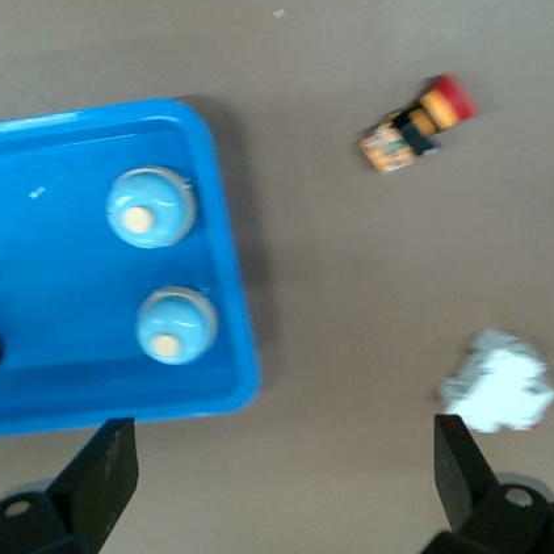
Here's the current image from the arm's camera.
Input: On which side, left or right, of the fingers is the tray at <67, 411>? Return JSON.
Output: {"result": "left"}
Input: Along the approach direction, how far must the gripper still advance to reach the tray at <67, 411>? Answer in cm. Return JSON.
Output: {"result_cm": 28.1}
